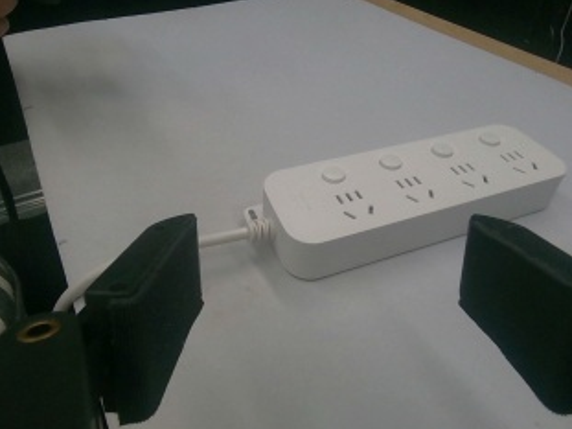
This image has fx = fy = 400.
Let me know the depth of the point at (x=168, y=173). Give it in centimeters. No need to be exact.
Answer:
around 30 cm
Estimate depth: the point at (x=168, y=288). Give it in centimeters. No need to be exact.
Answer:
around 8 cm
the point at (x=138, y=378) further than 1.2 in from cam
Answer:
yes
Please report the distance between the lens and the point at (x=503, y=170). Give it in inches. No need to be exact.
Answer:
around 10 in
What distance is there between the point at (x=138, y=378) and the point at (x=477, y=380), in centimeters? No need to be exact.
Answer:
around 18 cm
